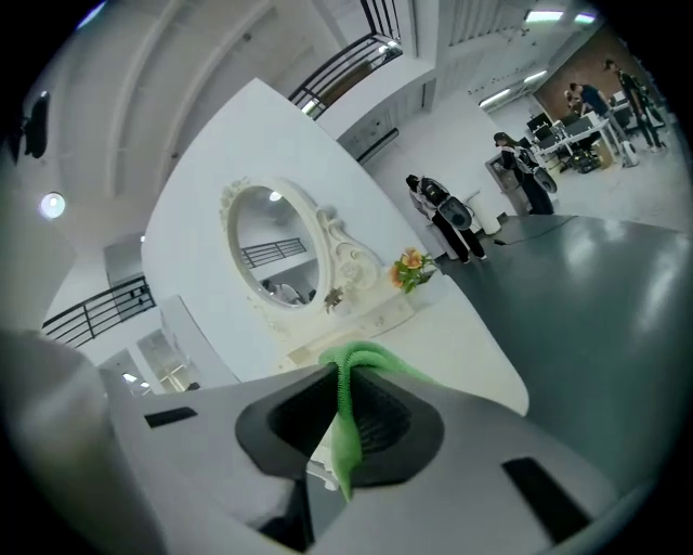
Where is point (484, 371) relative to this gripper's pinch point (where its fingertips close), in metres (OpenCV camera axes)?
(0.197, 0.071, 0.062)

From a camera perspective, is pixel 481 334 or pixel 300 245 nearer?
pixel 481 334

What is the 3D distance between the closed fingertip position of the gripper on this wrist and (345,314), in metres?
0.409

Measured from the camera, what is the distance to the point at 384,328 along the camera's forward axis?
1.437 feet

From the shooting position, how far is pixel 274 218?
63.8 centimetres

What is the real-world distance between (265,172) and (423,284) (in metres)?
0.690

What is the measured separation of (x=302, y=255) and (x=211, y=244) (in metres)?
0.623

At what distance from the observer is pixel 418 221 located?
8.846 feet

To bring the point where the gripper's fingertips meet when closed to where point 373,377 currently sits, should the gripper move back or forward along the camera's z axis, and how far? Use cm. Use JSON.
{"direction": "back", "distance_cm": 2.3}

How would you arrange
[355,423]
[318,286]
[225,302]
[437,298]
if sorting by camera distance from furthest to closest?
[225,302], [318,286], [437,298], [355,423]

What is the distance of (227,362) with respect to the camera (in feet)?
4.349

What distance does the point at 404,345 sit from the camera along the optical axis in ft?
1.110

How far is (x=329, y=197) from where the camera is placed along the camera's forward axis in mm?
518

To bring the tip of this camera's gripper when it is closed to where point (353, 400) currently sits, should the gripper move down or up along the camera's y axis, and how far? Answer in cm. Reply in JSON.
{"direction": "down", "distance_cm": 2.7}

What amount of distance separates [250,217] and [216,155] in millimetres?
426

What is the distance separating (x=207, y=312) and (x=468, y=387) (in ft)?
5.336

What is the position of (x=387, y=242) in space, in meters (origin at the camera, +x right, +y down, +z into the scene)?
(0.131, -0.127, 0.512)

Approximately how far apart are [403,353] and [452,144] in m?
3.629

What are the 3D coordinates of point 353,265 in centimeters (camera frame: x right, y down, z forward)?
(2.3, -5.5, 53.7)

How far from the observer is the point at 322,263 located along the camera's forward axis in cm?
57.8

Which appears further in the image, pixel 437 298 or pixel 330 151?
pixel 330 151

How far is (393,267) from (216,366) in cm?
195.1

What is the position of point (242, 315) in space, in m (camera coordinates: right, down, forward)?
(-0.635, 0.209, 0.884)

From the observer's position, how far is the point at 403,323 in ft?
1.370

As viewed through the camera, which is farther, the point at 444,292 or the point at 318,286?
the point at 318,286

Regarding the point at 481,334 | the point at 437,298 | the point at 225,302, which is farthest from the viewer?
the point at 225,302

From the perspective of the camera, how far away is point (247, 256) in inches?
29.61
